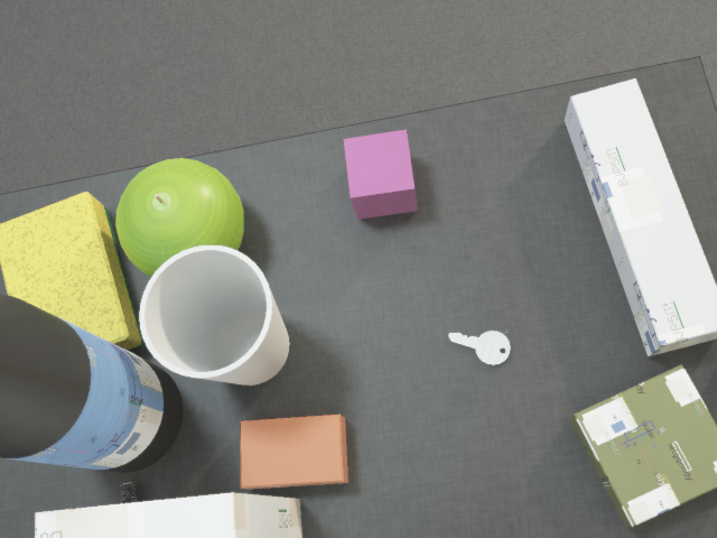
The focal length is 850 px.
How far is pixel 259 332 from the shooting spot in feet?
1.907

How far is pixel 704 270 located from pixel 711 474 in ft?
0.401

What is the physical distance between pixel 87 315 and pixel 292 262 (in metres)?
0.142

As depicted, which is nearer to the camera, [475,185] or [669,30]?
[475,185]

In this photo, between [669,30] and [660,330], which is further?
[669,30]

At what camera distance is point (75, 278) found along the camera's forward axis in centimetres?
57.6

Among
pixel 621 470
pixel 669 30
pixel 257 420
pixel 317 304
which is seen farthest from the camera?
pixel 669 30

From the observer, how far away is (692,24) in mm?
1550

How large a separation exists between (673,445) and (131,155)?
4.267ft

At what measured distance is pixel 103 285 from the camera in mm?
573

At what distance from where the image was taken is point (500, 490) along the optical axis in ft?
1.768

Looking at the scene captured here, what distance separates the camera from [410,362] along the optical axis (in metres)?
0.568

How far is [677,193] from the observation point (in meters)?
0.540

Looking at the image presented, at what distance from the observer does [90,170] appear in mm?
1611

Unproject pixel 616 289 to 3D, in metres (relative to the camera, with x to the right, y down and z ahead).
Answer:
(0.171, 0.014, 0.565)

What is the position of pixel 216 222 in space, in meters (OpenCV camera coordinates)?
(-0.090, -0.030, 0.543)

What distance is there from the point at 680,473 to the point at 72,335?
1.163 ft

